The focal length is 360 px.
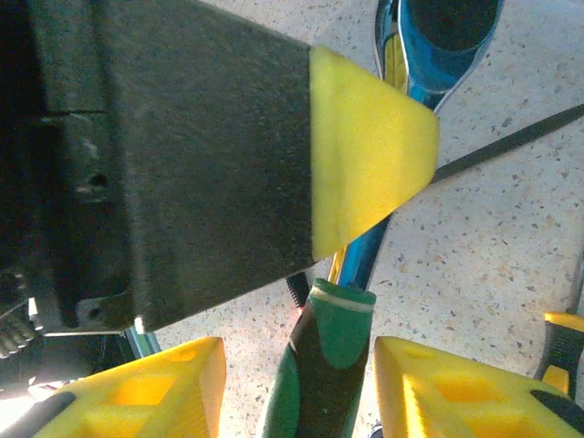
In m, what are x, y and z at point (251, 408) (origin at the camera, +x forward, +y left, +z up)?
(0.246, 0.029, -0.128)

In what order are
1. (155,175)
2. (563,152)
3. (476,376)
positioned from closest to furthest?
(155,175)
(476,376)
(563,152)

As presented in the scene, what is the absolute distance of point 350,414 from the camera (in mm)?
83

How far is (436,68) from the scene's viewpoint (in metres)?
0.077

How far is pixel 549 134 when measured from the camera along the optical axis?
17.1 centimetres

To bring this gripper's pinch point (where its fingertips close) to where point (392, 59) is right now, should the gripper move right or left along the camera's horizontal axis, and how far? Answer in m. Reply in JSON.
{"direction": "right", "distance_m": 0.021}

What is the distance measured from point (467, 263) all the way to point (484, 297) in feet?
0.061

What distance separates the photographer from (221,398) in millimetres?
89

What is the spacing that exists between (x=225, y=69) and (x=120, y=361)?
14.01 inches

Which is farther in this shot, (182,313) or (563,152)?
(563,152)

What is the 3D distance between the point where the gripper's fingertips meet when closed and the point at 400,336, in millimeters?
122

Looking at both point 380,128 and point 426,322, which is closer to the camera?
point 380,128

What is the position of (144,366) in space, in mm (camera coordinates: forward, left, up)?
(74, 31, -30)

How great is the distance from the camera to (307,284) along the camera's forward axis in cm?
23.1

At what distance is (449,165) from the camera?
0.195m

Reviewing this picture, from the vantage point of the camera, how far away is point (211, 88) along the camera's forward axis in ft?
0.162

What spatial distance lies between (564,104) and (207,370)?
19.7 cm

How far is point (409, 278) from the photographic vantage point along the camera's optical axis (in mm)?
199

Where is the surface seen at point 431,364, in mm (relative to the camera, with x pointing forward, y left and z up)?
(72, -28, -29)

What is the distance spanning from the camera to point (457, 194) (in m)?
0.192

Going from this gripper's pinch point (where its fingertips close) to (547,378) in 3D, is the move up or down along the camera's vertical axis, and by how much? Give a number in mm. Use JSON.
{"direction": "down", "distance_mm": 29}

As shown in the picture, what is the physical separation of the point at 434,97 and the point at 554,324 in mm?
128

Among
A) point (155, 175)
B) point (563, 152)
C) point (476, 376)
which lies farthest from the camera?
point (563, 152)

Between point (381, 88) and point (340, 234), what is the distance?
0.026 meters

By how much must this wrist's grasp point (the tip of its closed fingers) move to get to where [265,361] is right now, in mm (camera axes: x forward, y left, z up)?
(152, 20, -61)

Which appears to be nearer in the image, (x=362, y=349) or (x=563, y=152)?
(x=362, y=349)

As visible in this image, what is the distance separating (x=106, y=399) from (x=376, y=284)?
0.551ft
